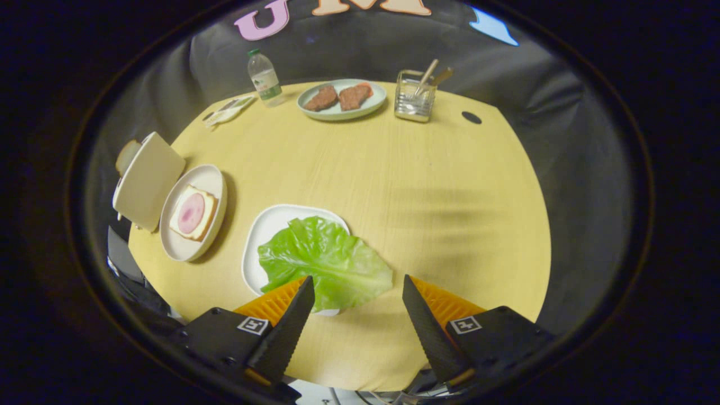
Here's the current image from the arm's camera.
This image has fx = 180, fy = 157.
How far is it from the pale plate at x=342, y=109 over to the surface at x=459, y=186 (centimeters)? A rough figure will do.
The real-world distance between the pale plate at x=342, y=109 and the surface at x=459, y=186 is approximately 28 centimetres.
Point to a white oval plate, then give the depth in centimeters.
x=211, y=183, 26 centimetres
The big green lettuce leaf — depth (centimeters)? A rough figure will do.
The estimated depth of the big green lettuce leaf from the camera is 21 centimetres.
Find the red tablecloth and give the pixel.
I can't spot any red tablecloth.
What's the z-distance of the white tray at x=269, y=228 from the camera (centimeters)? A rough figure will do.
From the viewpoint of this photo, the white tray at x=269, y=228 is 23 centimetres away.
